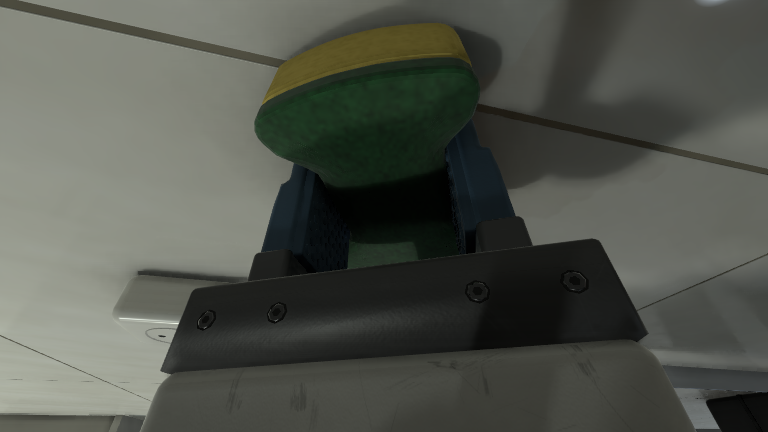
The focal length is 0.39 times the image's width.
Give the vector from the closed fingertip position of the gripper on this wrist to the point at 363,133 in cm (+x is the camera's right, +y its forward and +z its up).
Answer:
(-0.8, -4.1, 0.1)

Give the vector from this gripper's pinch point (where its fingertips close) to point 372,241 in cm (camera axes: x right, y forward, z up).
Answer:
(-0.7, 0.2, -3.3)

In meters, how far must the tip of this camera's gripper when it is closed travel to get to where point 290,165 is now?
0.046

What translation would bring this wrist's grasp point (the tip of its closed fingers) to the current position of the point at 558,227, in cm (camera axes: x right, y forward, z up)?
(9.9, 5.2, -2.9)

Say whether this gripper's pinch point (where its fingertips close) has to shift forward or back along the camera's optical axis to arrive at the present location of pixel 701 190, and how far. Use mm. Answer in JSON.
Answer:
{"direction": "forward", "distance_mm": 28}

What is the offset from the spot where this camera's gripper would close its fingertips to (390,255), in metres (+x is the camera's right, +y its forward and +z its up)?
(0.001, 0.010, -0.040)

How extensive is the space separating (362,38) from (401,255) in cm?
8.6

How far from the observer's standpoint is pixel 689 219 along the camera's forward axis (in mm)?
177

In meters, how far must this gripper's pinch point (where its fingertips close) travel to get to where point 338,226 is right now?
0.034

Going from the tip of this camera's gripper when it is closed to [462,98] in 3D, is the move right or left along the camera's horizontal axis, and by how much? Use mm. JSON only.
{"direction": "right", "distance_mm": 18}

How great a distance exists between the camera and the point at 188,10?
9.2 centimetres

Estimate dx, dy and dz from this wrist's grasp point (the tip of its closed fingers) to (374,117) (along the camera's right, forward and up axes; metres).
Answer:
(-0.005, -0.045, 0.004)

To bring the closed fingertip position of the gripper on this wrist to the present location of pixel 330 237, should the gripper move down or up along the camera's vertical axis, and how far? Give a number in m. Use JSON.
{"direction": "down", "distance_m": 0.030}

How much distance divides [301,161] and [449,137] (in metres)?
0.046

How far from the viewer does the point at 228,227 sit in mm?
177

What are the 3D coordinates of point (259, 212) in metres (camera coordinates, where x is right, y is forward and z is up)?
(-0.067, 0.167, 0.002)

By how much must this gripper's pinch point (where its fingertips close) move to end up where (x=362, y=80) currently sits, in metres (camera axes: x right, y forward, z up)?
(-0.008, -0.053, 0.011)

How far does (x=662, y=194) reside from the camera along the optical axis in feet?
0.524

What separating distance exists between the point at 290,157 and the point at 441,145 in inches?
1.84

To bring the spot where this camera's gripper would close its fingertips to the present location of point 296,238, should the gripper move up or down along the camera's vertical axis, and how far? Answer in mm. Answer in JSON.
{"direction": "down", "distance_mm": 29}
